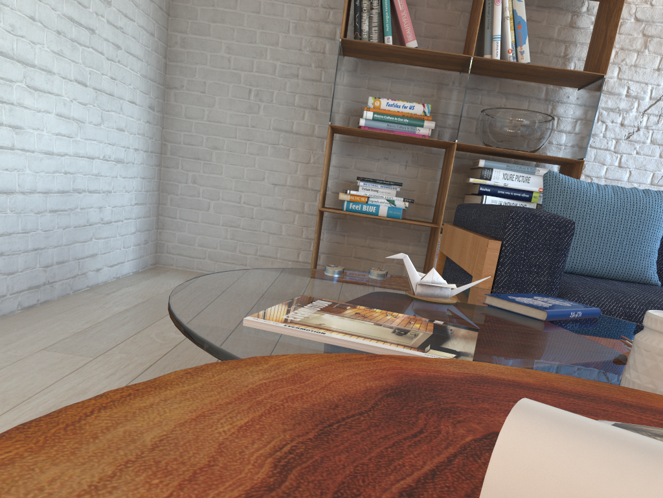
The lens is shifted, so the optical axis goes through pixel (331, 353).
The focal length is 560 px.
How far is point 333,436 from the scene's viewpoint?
399 millimetres

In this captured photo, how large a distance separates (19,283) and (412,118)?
6.66 ft

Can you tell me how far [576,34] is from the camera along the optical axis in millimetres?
3084

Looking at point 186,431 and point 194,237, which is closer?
point 186,431

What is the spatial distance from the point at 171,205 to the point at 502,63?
79.7 inches

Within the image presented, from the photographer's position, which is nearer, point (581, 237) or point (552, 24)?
point (581, 237)

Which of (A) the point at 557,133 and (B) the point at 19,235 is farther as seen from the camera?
(A) the point at 557,133

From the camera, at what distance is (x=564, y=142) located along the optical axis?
3234 millimetres

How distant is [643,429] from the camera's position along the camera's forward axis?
13.4 inches

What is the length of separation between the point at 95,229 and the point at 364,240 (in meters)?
1.53

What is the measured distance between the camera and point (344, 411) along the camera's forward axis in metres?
0.45

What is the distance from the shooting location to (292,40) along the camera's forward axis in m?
3.18

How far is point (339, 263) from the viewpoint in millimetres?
3502

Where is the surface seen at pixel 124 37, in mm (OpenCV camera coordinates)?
(-985, -1505, 2688)

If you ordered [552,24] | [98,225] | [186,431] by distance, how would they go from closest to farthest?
[186,431]
[98,225]
[552,24]

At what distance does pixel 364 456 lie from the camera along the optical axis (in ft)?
1.23

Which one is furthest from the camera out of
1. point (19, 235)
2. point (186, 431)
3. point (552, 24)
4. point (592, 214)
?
point (552, 24)

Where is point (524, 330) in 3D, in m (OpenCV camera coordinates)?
(0.36, -0.04, 1.05)

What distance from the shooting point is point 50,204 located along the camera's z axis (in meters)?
2.27

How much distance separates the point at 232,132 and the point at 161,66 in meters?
0.51

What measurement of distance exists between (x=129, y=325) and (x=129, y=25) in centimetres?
157

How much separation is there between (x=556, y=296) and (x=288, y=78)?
2.27m

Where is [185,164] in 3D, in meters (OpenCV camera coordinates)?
(-0.88, -1.14, 3.40)
